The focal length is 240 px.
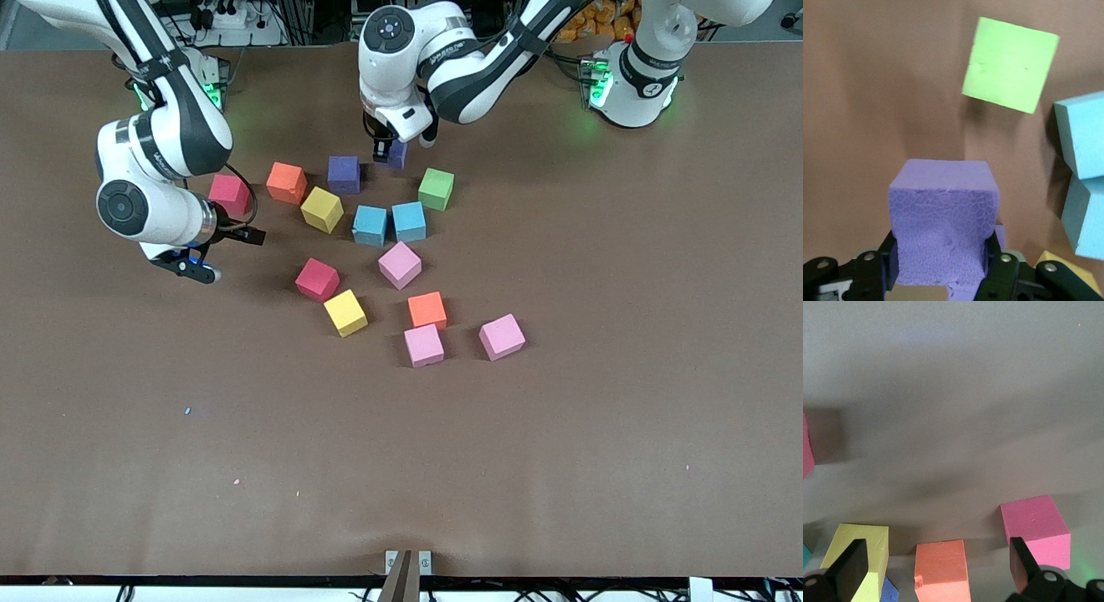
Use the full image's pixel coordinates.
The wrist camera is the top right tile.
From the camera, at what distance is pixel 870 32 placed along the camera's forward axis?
260mm

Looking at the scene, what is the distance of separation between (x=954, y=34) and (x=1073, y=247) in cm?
23.1

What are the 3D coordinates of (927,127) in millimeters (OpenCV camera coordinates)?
(-28, -26, 270)

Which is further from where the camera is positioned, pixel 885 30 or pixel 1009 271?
pixel 885 30

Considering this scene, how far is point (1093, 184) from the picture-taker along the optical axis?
214mm

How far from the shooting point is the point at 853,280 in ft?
0.305

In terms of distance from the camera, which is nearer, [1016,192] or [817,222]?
[1016,192]

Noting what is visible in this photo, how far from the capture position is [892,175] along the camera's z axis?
11.51 inches

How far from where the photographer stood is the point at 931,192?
0.411ft

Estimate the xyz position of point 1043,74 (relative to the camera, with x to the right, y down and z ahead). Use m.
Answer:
(0.068, -0.057, 0.183)

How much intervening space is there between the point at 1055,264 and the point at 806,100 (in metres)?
0.311

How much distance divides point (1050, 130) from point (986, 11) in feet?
0.435

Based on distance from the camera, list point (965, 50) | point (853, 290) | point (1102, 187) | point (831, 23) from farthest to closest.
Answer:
1. point (831, 23)
2. point (965, 50)
3. point (1102, 187)
4. point (853, 290)

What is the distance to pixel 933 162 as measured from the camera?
0.577 feet

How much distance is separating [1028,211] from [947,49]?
19.5 cm

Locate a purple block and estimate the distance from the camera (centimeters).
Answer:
[942,220], 12.8 centimeters

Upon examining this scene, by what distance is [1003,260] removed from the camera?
113 mm

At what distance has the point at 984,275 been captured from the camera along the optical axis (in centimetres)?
13.6
